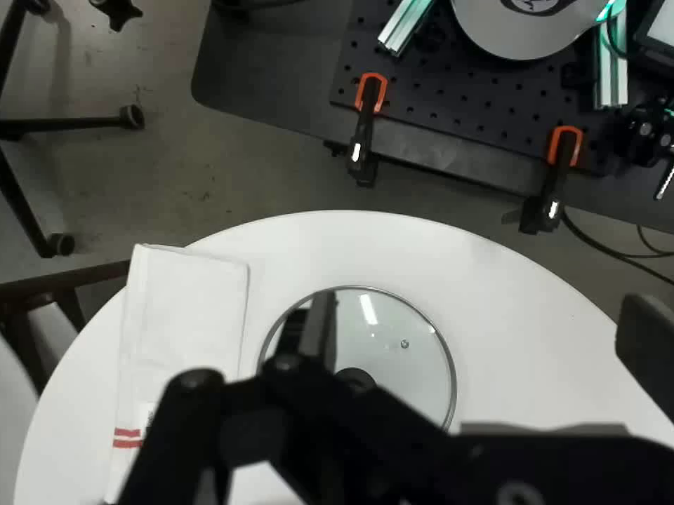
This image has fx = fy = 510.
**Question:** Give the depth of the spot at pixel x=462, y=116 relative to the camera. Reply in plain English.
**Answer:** The spot at pixel x=462, y=116 sits about 58.2cm away.

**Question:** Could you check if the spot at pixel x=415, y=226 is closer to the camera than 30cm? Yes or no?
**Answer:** No.

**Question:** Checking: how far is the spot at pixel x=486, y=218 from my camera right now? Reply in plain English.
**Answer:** Roughly 130.9cm.

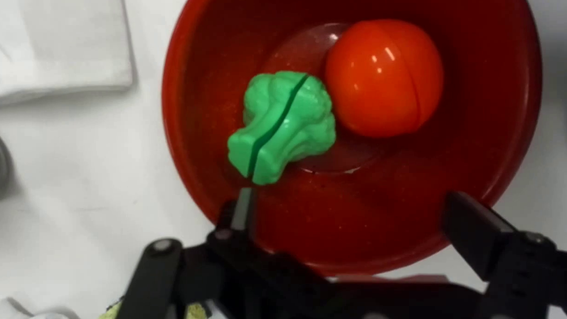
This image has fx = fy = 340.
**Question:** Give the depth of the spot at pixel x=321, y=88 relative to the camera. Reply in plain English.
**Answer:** The spot at pixel x=321, y=88 sits about 16.6cm away.

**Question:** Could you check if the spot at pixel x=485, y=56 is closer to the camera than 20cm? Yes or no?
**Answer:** Yes.

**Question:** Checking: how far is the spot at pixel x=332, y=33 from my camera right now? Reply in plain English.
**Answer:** Roughly 19.0cm.

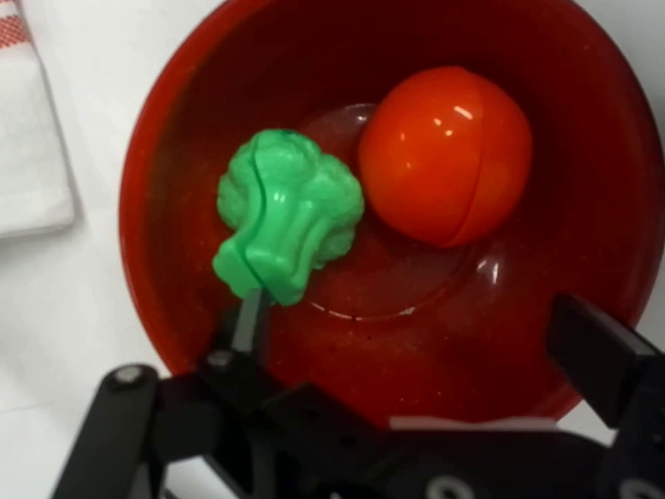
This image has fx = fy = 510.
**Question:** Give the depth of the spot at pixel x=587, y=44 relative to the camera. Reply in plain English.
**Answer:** The spot at pixel x=587, y=44 sits about 14.0cm away.

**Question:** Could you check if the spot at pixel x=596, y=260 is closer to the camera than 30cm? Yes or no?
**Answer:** Yes.

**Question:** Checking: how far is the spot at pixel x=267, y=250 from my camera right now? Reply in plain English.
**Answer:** Roughly 15.3cm.

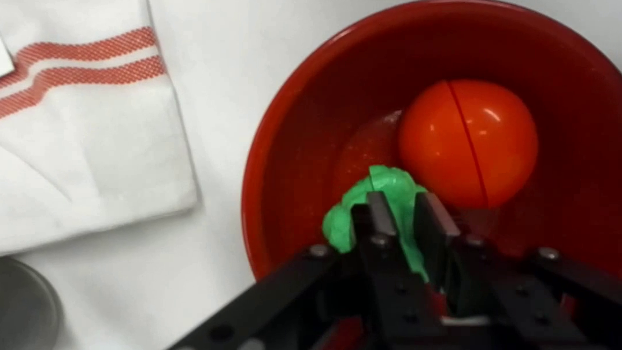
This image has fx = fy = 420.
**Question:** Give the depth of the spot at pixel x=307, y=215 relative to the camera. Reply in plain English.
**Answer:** The spot at pixel x=307, y=215 sits about 21.2cm away.

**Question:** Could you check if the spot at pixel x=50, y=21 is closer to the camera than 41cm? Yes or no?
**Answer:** Yes.

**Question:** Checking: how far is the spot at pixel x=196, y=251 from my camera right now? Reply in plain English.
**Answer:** Roughly 23.7cm.

